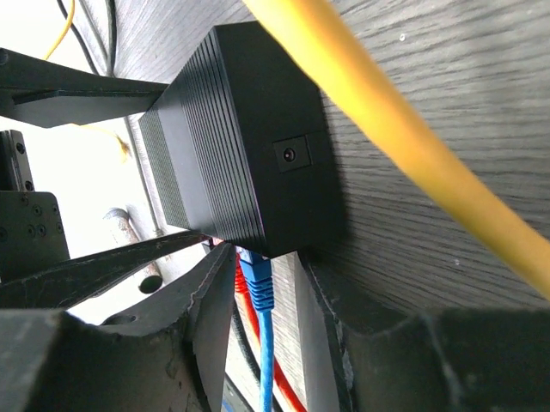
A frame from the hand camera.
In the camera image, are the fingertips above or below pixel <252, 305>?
above
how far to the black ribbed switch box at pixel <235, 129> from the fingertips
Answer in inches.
about 2.4 in
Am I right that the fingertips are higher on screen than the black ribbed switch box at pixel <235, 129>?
no
